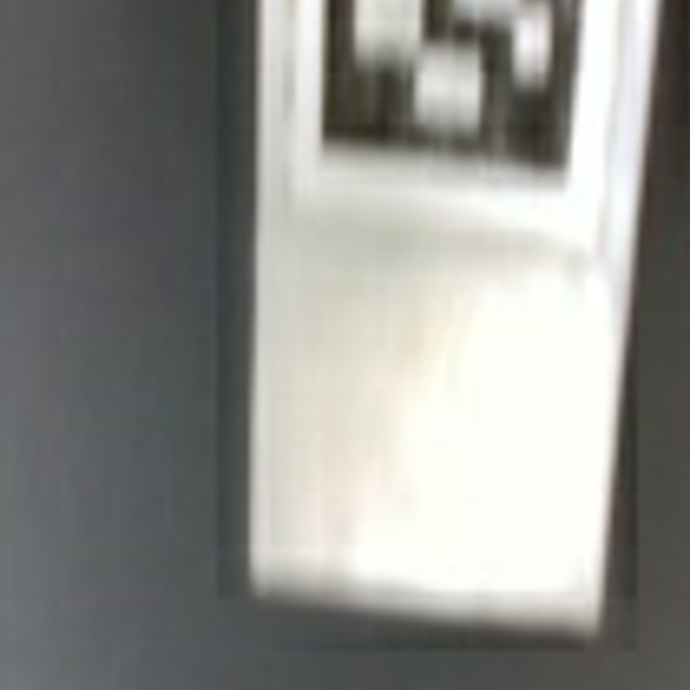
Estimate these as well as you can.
- If I drew a straight line from the surface at (522,154) to the surface at (542,667), how long would it be, in cm?
- 5.5cm.
- What's the distance from my viewpoint to the surface at (634,121), in cm?
- 8.0cm.
- Tell me the distance between the camera and the surface at (653,128). Answer in cm.
- 11.0cm.
- Looking at this photo, what's the depth of the surface at (36,686), in cm?
- 12.8cm.
- nearer the camera? the surface at (292,207) or the surface at (542,667)
- The surface at (292,207).
- How far does the surface at (108,575) lie from the point of view of this shot, in cm?
- 12.4cm.
